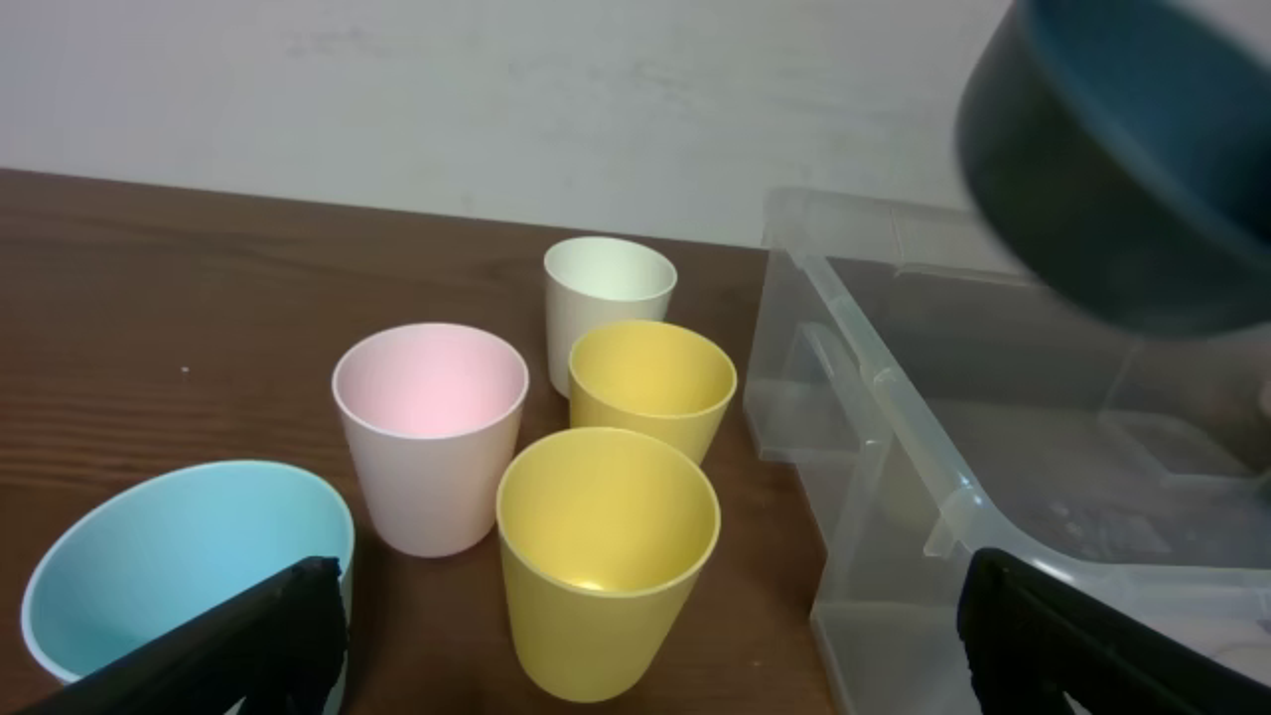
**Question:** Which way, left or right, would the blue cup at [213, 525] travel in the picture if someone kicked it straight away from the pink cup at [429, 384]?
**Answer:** left

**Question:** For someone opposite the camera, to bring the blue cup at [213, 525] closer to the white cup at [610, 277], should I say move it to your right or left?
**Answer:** left

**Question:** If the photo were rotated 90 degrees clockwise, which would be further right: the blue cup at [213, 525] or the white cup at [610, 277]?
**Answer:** the white cup

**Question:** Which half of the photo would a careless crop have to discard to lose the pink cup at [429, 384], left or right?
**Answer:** left

